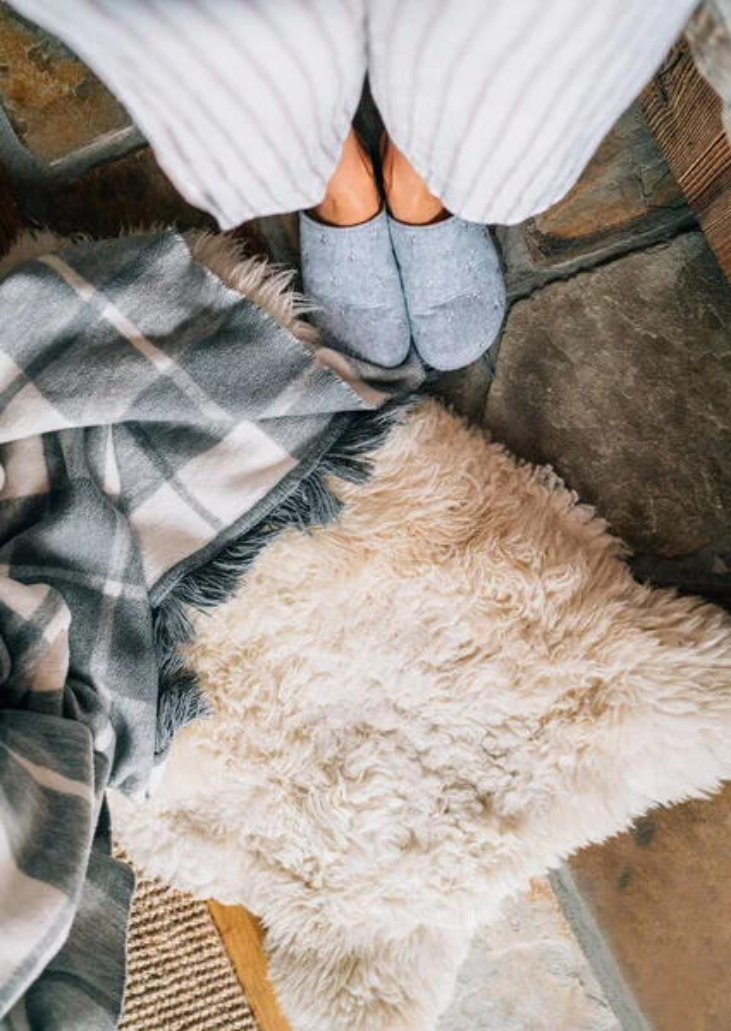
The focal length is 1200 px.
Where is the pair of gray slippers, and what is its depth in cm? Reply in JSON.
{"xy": [405, 289], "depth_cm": 109.5}
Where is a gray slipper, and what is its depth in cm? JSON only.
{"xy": [356, 289], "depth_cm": 108.2}
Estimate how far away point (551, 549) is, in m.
1.082
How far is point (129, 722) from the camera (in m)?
1.052
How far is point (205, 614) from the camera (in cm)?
110.2
